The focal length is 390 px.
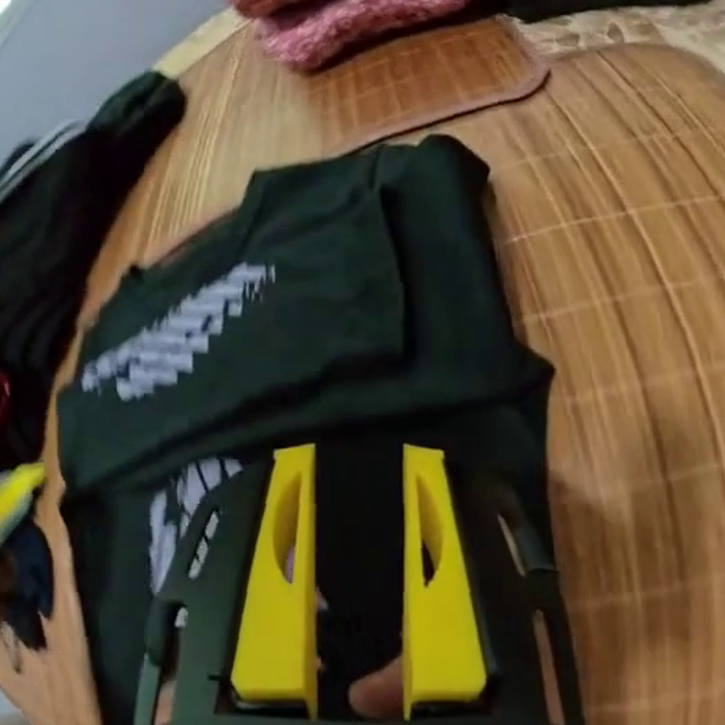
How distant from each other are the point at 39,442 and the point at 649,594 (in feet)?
2.49

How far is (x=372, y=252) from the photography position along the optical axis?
0.26m

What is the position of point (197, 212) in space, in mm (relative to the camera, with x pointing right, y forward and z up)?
(-183, 412, 178)

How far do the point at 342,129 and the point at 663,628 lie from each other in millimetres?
457

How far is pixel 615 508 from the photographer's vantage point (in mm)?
168

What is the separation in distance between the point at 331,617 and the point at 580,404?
20.2cm

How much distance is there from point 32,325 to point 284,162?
1.470 ft

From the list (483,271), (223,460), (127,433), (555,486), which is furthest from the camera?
(127,433)

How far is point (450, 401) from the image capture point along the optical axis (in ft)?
0.69

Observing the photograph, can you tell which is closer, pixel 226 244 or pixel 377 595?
pixel 377 595

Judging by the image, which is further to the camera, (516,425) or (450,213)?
(450,213)

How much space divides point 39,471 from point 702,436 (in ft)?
2.52

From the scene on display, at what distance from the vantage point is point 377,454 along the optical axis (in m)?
0.23

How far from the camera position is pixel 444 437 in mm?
211

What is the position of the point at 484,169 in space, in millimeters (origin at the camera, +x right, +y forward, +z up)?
(86, 265, 145)

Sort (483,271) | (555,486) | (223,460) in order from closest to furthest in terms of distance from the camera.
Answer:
(555,486) → (483,271) → (223,460)

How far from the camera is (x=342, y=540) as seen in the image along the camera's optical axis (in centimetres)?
21.9

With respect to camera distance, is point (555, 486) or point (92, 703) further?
point (92, 703)

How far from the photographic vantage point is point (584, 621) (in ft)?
0.50

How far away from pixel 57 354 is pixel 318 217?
1.575 feet

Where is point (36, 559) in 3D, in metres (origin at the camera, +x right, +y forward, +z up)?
(-0.513, 0.412, -0.262)

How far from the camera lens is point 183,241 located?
40.2cm

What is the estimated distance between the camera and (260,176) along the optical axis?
13.69 inches
